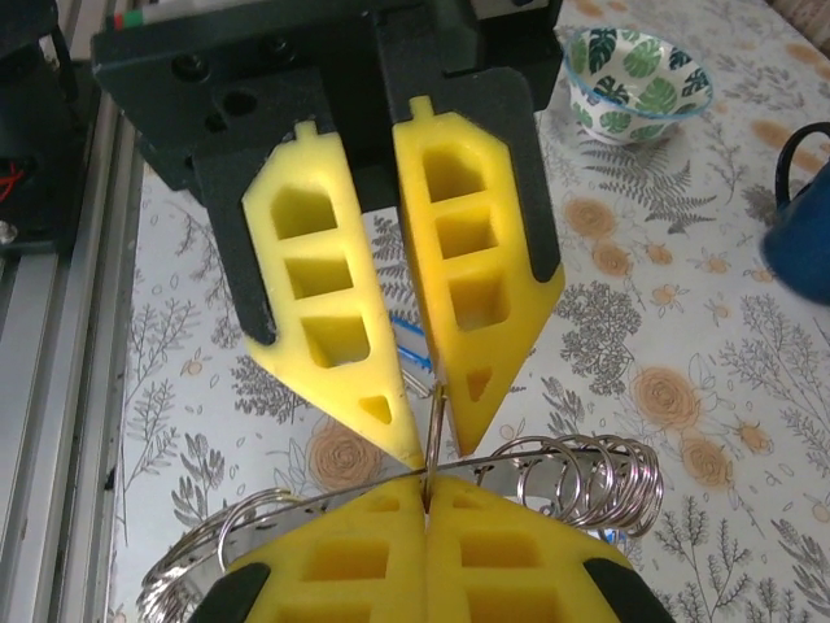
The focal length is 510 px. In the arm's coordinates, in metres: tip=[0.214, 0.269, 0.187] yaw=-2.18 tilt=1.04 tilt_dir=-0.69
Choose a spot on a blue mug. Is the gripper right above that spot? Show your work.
Blue mug: at (796, 243)
Going straight down, the gripper lands at: (377, 596)
Gap right in the picture ≈ 0.282 m
Gap up in the picture ≈ 0.207 m
Picture right, in the arm's axes = (cos(yaw), sin(yaw)) = (cos(-2.18), sin(-2.18)) = (-0.572, -0.820)
Picture up, in the arm's axes = (-sin(yaw), cos(yaw)) = (0.820, -0.572)
Move = gap right × picture right + gap up × picture up = 0.282 × (-0.572, -0.820) + 0.207 × (0.820, -0.572) = (0.008, -0.350) m
Target = tip + move = (0.214, 0.269) + (0.008, -0.350) = (0.222, -0.081) m
Length of the move = √(0.008² + (-0.350)²) = 0.350 m
Lined up (within 0.02 m)? 0.350 ≥ 0.02, so no
